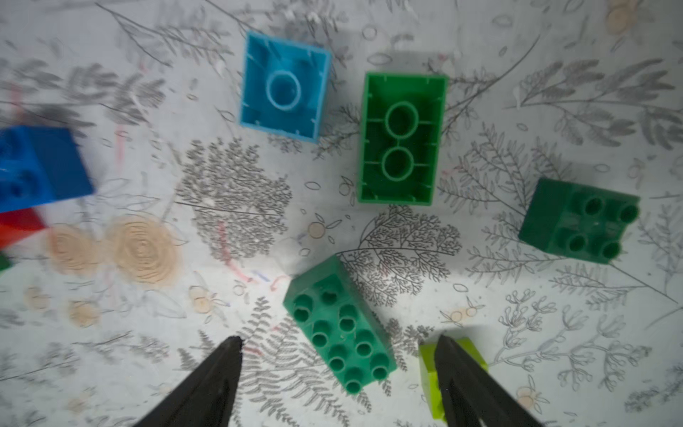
The estimated depth of the dark green oblong brick from the camera is 119 mm.
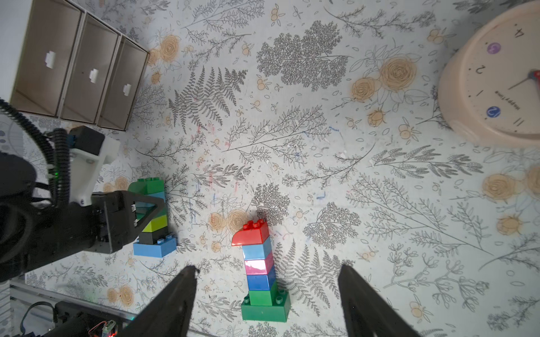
The estimated depth of the wider green base brick at (265, 311) from the camera is 254 mm.
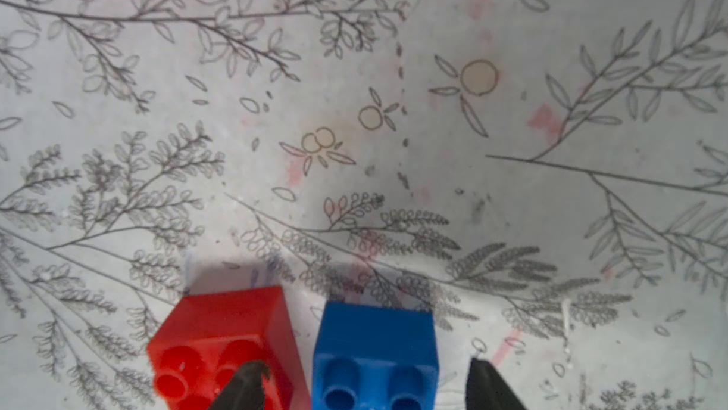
The estimated depth of the red brick at (225, 329) from the camera is 103 mm.
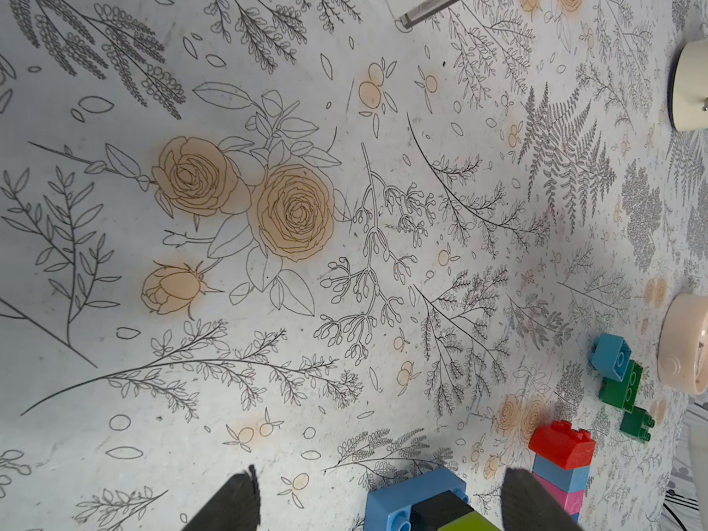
The estimated depth of the red brick at (562, 444) from the camera is 297 mm.
